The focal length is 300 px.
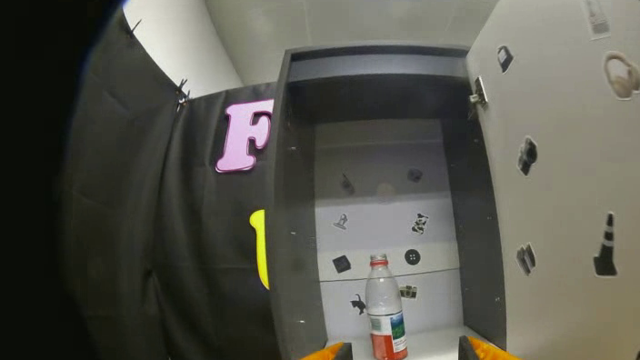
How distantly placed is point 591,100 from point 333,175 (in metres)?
0.608

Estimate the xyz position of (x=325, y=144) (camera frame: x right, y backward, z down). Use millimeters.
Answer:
(13, -758, -107)

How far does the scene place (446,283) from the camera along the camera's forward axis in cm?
61.8

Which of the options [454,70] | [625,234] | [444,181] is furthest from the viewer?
[444,181]

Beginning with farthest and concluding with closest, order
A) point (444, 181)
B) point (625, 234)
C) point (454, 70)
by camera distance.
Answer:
point (444, 181) → point (454, 70) → point (625, 234)

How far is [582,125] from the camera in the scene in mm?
180

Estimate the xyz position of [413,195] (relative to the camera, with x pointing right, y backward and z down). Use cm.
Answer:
(23.2, -69.4, 4.2)

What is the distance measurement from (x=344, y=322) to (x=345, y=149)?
494mm

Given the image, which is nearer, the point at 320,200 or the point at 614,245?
the point at 614,245

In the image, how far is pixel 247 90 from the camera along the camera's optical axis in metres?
1.311

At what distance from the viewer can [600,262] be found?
0.150 metres

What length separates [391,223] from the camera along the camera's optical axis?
681mm

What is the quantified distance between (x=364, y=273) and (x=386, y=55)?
550 millimetres

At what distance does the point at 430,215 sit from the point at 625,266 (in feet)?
1.829

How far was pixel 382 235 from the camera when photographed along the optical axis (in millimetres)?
674

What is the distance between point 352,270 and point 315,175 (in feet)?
0.918

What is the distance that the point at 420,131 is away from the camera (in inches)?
29.15

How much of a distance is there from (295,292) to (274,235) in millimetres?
136

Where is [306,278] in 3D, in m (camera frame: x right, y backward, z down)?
(-0.035, -0.559, 0.224)

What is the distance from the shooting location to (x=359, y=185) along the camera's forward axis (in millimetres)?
718

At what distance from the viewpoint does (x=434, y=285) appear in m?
0.622

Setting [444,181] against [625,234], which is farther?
[444,181]
